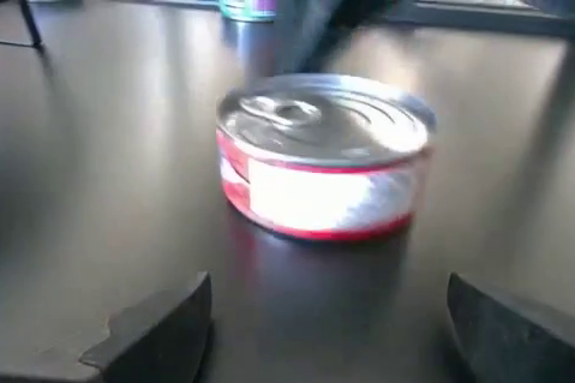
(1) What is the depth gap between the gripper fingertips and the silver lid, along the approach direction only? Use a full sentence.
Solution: The approach-axis offset between the TCP and the silver lid is 4.1 centimetres.
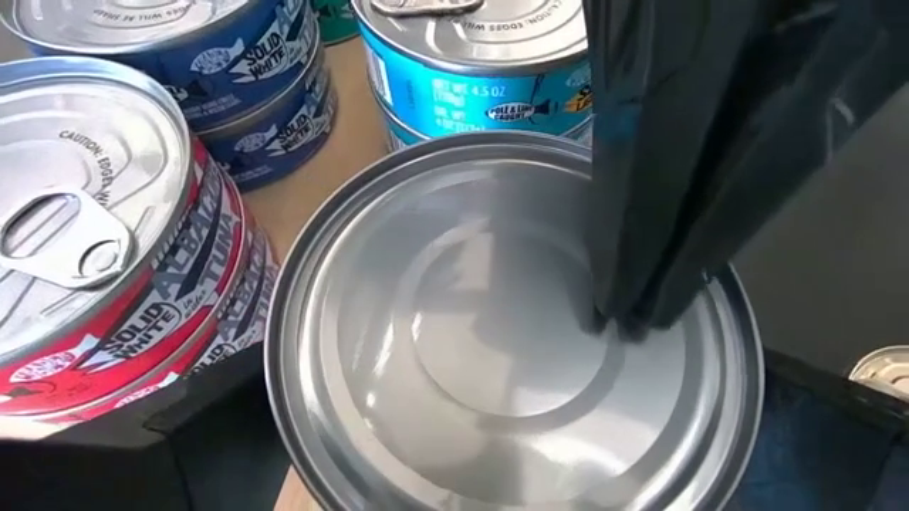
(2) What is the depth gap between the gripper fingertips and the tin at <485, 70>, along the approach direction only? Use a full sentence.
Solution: The approach-axis offset between the TCP and the tin at <485, 70> is 2.4 centimetres.
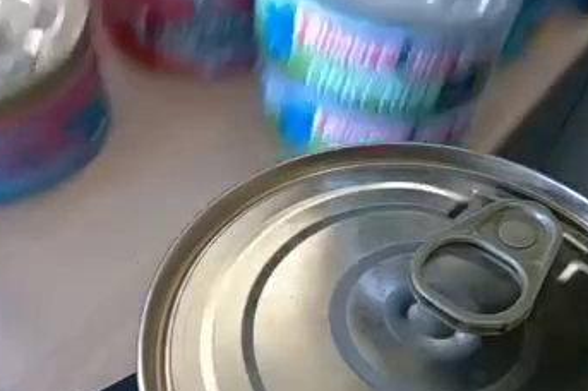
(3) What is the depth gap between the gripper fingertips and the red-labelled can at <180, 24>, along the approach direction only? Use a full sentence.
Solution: The approach-axis offset between the TCP and the red-labelled can at <180, 24> is 10.8 centimetres.
